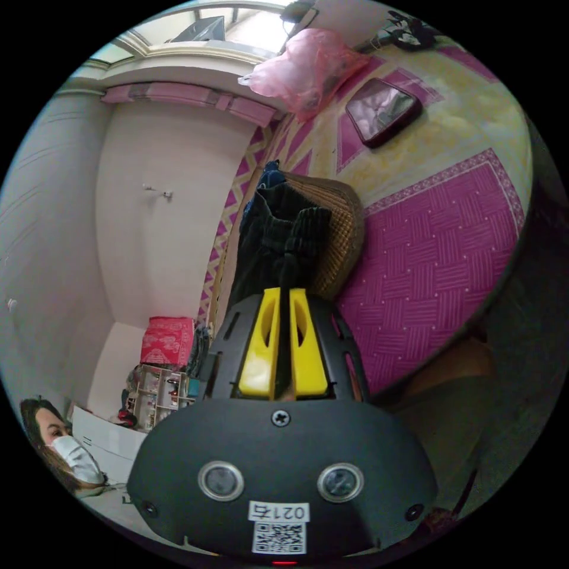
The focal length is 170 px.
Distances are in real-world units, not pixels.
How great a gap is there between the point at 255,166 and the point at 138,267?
2.755 meters

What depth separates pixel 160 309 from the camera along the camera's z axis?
321.7 cm

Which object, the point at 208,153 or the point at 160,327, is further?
the point at 160,327

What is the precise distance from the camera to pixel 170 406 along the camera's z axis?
2.617 metres

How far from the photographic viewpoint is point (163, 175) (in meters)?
1.716

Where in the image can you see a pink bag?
(309,64)

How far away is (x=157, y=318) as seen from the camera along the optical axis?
10.756ft

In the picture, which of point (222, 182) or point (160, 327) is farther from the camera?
point (160, 327)

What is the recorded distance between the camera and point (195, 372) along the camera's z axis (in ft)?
4.156

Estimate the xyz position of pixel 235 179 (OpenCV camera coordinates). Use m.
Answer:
(-0.750, -1.602, 2.082)

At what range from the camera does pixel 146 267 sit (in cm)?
251.4

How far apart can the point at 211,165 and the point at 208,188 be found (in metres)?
0.343

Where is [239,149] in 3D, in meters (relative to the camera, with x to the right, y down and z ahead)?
(-0.655, -1.964, 1.818)

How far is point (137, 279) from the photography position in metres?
2.588

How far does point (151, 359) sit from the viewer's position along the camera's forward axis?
2.772 m

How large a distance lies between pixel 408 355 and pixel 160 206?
3.112m

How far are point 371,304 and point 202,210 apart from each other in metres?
2.816

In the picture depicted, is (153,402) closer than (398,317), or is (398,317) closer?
(398,317)
